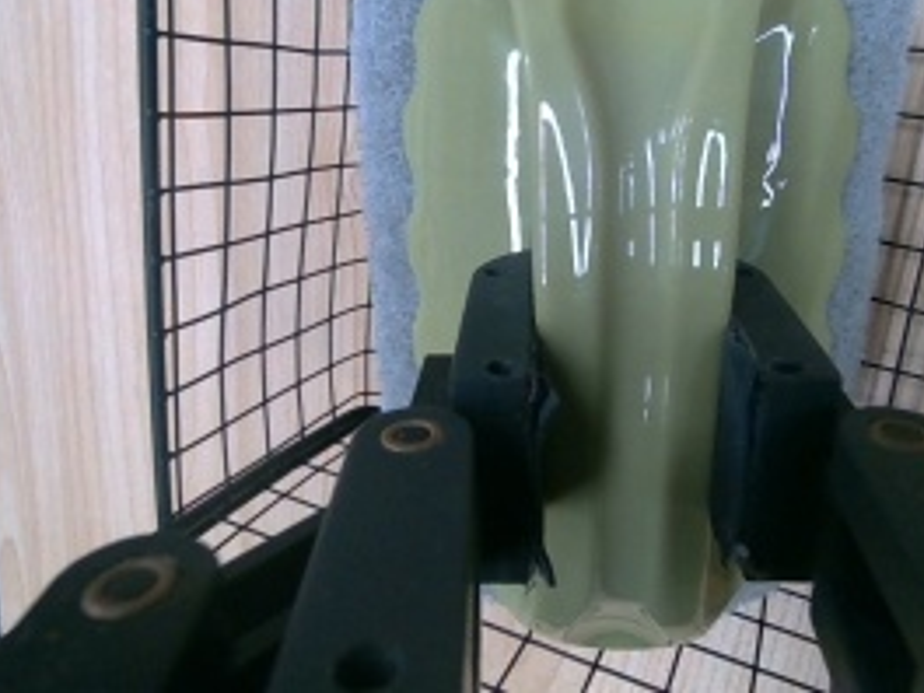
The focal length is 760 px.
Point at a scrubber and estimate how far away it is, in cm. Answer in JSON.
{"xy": [635, 12], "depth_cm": 7.8}
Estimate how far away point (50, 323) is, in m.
0.272
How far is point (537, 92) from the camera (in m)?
0.080
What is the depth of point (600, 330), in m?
0.083
